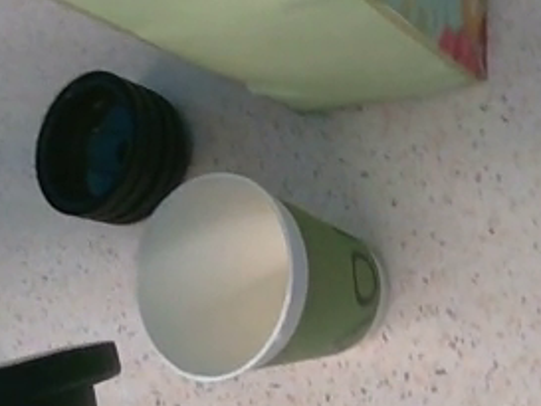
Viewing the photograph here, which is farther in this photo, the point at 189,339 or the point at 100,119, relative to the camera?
the point at 100,119

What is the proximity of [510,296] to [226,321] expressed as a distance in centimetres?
13.5

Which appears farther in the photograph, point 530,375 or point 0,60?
point 0,60

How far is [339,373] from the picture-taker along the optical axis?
40.7 centimetres

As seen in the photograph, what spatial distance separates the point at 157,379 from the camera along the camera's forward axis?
0.48 metres

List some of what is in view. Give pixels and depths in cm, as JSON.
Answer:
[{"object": "coffee cup", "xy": [242, 278], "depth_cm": 40.4}]

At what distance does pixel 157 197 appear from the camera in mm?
474

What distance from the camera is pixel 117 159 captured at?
1.548 feet

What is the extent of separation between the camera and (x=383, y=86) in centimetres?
38.2

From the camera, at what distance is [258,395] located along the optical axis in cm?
43.4

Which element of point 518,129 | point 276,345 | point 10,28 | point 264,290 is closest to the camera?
point 276,345

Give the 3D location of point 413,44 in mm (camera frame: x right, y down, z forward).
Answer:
(61, -68, 338)

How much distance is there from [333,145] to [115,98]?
13.9 cm

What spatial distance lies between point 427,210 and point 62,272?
277mm

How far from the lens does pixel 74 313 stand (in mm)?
533

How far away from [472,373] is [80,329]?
0.28m

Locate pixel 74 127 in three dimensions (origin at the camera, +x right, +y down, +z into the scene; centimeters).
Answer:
(-12.6, -4.8, 49.7)

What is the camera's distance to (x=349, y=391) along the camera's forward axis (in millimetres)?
403
